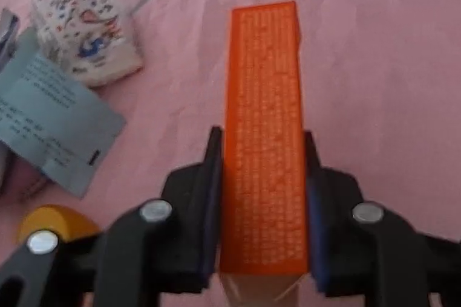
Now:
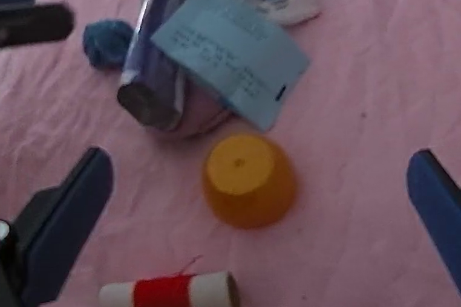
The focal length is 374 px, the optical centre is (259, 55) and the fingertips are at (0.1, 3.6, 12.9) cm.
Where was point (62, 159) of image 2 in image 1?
out of view
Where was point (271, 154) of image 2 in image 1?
[65, 229]
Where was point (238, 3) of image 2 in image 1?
[50, 68]
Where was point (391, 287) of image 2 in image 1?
out of view
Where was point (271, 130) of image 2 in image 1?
[84, 196]
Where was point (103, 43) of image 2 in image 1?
out of view
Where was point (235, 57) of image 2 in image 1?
[42, 128]
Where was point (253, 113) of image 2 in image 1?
[65, 181]
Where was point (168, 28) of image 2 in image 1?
out of view
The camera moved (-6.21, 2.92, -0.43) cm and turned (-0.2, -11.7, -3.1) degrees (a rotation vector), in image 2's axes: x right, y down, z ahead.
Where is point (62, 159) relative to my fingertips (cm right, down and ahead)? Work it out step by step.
In image 1: out of view, so can't triangulate
Estimated depth ≈ 18.9 cm
Right of the camera ≈ -11.5 cm
Down from the camera ≈ 6.0 cm
From the fingertips = (right, down, depth) − fingertips = (-11.5, 6.0, 18.9) − (0.1, 3.6, 12.9) = (-11.6, 2.4, 6.0) cm
Is that point where the fingertips would close? no
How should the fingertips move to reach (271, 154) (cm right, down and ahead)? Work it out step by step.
In image 1: (65, 229)
Lens distortion: too large to triangulate
Estimated depth ≈ 14.8 cm
Right of the camera = (x − centre x) × depth ÷ focal length = (271 − 259) × 14.8 ÷ 374 = 0.5 cm
Down from the camera = (y − centre y) × depth ÷ focal length = (154 − 55) × 14.8 ÷ 374 = 3.9 cm
From the fingertips = (right, down, depth) − fingertips = (0.5, 3.9, 14.8) − (0.1, 3.6, 12.9) = (0.4, 0.3, 1.9) cm
Is that point where the fingertips would close? no
